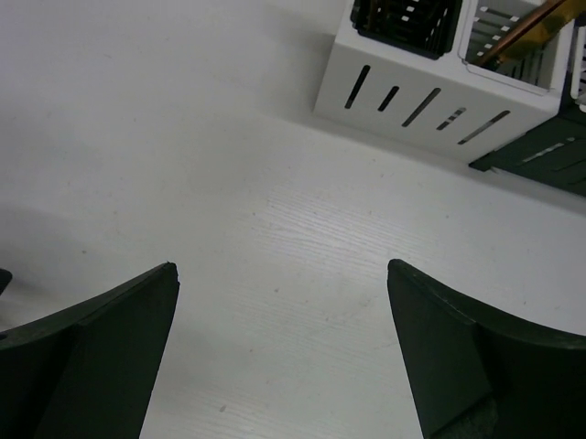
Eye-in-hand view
The arm's lateral step to align the jaws with the black container at (419,27) is 126mm right.
In the gripper's forward direction, the gap from the tips to the black container at (419,27) measures 280mm.
